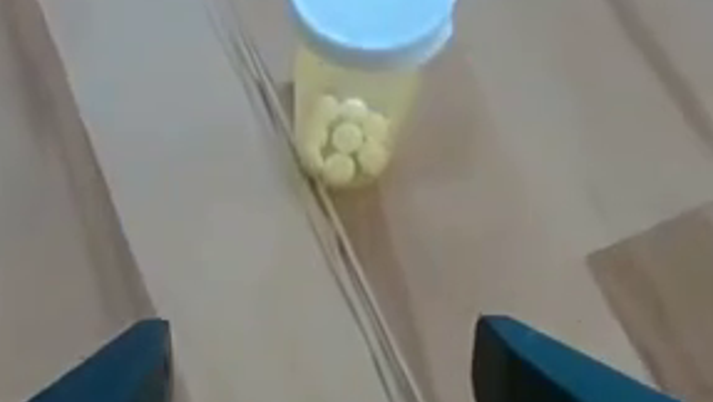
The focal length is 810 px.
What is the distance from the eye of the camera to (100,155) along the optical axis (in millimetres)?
175

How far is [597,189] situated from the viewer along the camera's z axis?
0.182m

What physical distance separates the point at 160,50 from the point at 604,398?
0.136m

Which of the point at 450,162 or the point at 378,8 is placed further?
the point at 450,162

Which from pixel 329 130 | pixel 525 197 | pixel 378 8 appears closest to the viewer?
pixel 378 8

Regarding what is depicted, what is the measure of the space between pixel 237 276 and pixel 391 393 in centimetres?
3.9

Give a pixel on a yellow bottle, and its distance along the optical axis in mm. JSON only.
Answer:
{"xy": [368, 48], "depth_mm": 120}

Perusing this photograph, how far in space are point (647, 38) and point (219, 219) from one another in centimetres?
10.8

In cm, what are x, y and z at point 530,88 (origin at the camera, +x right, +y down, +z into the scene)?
(3.9, -2.6, 19.0)

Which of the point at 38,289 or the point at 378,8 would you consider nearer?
the point at 378,8

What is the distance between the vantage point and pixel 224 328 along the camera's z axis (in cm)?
16.4

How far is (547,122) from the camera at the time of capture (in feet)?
0.614

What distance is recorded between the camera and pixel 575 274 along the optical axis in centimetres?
17.5

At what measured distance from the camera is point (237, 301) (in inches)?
6.54

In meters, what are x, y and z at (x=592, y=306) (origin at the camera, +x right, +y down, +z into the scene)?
(0.048, 0.022, 0.173)

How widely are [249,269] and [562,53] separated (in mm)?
89

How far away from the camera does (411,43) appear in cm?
12.2

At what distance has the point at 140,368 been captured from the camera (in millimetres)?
84
